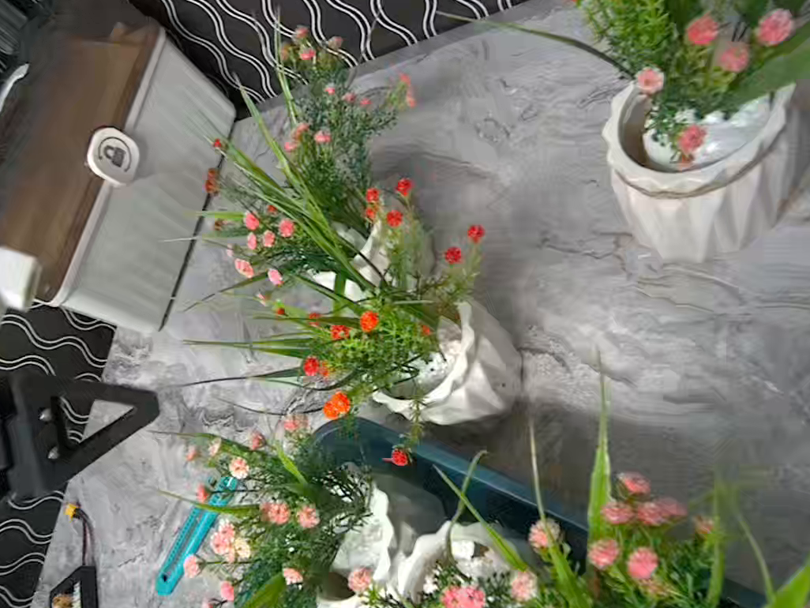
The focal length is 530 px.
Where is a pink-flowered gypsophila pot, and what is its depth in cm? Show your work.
Location: (698, 209)
Endpoints: (611, 170), (794, 175)
Size in pixels = sqrt((794 - 611)^2 + (175 - 170)^2) = 183 px
Actual size ≈ 9.4 cm
Distance = focal length * actual size / size in pixels = 530 * 9.4 / 183 = 27.2 cm
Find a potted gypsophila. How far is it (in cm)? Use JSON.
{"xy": [703, 21], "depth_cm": 19.9}
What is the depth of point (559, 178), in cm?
40.4
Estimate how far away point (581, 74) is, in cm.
41.9
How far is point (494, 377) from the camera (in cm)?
33.8
